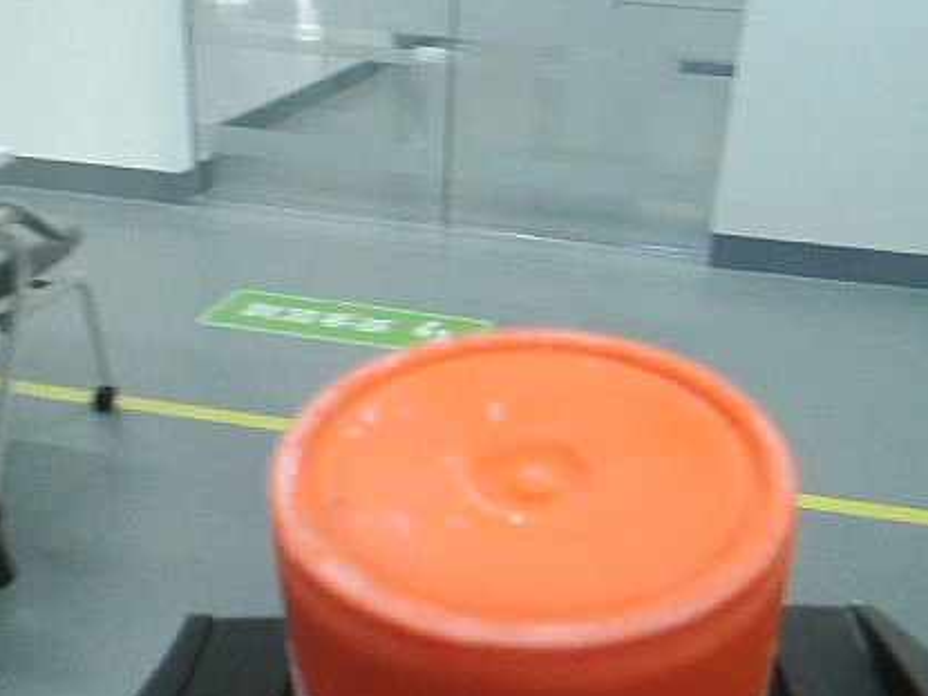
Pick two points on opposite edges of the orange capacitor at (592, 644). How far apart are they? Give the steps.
True span: about 3.8 cm
Opposite edges: (287, 644), (777, 644)
Span in the image = 777 - 287 = 490 px
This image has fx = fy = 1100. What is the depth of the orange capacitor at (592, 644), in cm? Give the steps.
Depth = focal length * true span / span in the image = 1100 * 3.8 / 490 = 8.5 cm
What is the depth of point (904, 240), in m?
3.372
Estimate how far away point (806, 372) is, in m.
2.791
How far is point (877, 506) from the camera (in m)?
2.208
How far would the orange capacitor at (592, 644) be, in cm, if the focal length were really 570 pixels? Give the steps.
Depth = focal length * true span / span in the image = 570 * 3.8 / 490 = 4.4 cm
